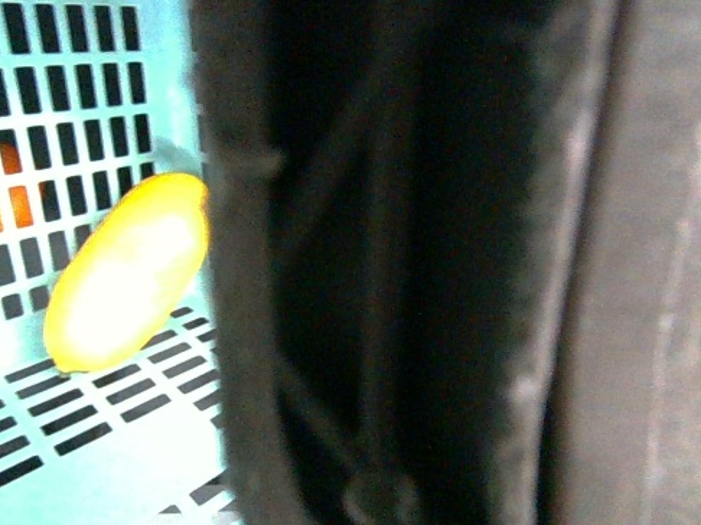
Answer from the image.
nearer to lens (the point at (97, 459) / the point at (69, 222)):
The point at (97, 459).
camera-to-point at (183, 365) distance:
307 mm.
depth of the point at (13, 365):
304 mm.
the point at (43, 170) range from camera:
287 mm.
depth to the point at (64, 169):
293 mm.
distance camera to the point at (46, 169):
287 mm.
